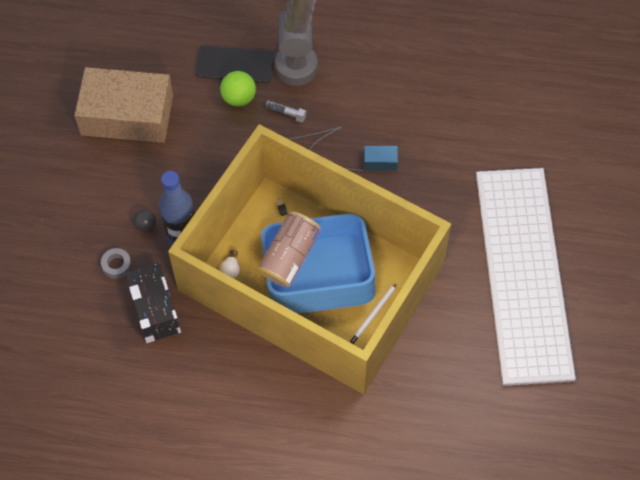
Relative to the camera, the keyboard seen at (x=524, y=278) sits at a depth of 2.47 meters.
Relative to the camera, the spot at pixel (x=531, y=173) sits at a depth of 2.57 meters.
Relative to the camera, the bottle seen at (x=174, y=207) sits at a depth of 2.38 meters.
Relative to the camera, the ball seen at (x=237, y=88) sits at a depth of 2.60 meters.
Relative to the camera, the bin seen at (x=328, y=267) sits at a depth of 2.46 meters.
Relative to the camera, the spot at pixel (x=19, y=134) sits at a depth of 2.63 meters.
